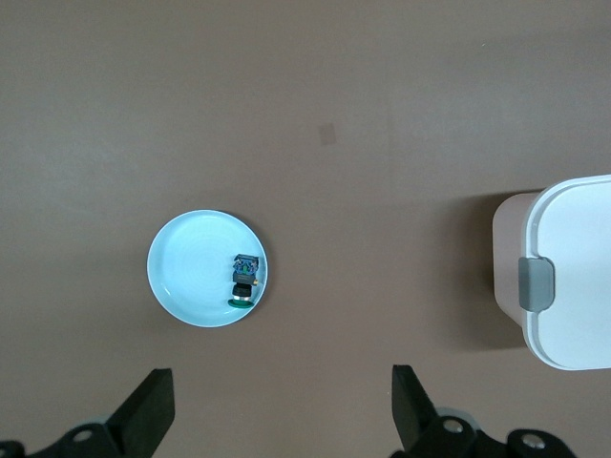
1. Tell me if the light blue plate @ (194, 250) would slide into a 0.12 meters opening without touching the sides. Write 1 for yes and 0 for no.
0
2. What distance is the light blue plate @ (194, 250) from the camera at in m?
About 0.580 meters
